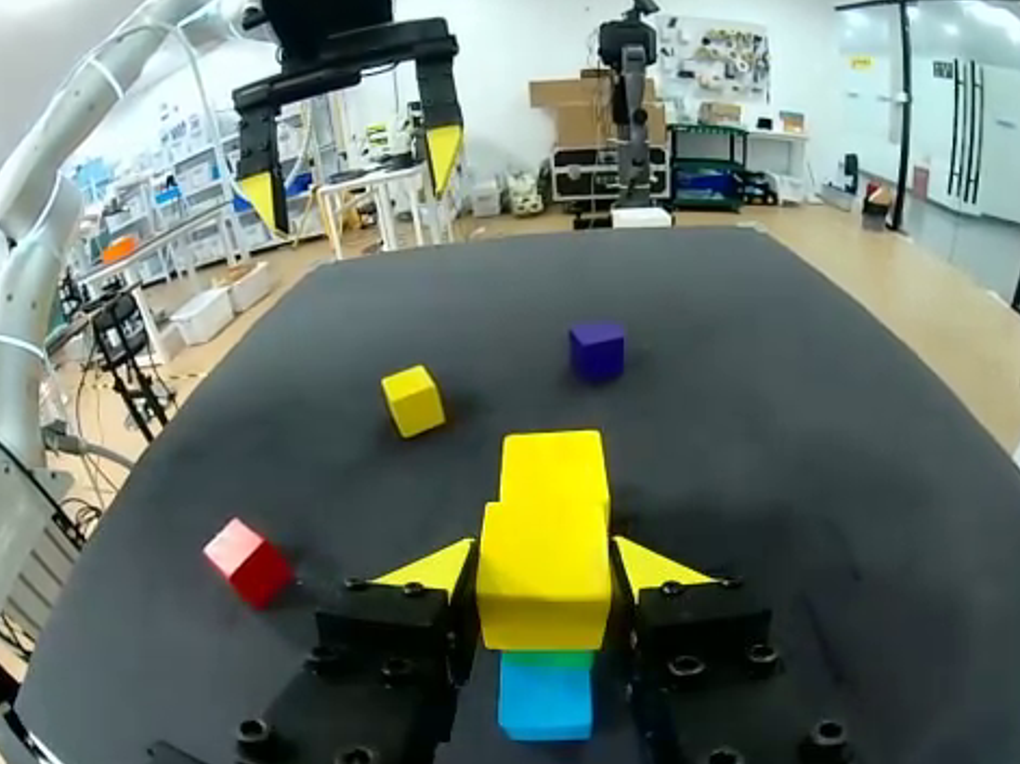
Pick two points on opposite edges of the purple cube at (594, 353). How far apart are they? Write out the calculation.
True size: about 3.8 cm
Opposite edges: (570, 353), (624, 353)
Apparent size = 624 - 570 = 54 px
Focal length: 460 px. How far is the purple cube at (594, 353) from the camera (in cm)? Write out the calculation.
Distance = focal length * true size / apparent size = 460 * 3.8 / 54 = 32.4 cm
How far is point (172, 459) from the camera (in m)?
0.266
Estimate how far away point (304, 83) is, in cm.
19.2
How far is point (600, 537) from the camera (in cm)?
10.1
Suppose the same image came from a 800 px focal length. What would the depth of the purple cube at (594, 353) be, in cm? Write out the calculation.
Distance = focal length * true size / apparent size = 800 * 3.8 / 54 = 56.3 cm
